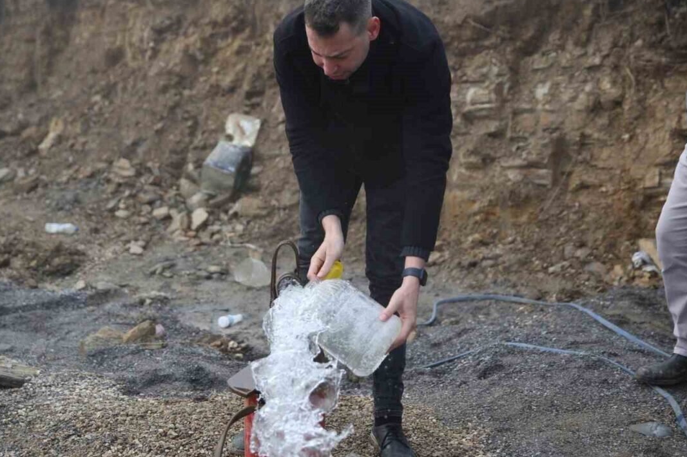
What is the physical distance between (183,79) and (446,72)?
183 inches

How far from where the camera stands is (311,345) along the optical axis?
2.23m

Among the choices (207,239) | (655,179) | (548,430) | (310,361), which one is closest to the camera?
(310,361)

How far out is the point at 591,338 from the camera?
3748mm

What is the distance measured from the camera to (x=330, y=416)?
292 cm

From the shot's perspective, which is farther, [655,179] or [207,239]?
[207,239]

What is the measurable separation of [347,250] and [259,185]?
102cm

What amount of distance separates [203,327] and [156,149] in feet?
8.33

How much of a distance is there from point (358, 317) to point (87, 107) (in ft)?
17.6

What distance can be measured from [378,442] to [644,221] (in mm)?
2855

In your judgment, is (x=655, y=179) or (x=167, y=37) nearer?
(x=655, y=179)

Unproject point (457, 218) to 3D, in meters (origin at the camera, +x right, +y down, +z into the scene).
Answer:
(0.80, -0.07, 5.32)

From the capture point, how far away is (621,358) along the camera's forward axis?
345 cm

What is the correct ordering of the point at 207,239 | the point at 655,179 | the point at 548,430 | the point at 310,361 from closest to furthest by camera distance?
the point at 310,361 → the point at 548,430 → the point at 655,179 → the point at 207,239

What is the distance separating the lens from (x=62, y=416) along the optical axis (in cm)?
287

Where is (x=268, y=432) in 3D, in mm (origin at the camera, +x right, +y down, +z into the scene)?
(-203, 551, 2052)

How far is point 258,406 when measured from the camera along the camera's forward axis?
212cm

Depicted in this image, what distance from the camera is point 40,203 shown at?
6.29 meters

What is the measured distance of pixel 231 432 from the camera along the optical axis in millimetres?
2738

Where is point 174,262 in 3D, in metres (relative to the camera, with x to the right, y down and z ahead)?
(-1.22, 0.25, 5.49)

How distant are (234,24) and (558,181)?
3.10 metres

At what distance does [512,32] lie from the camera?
5.34 m

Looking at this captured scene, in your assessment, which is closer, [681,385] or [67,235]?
[681,385]
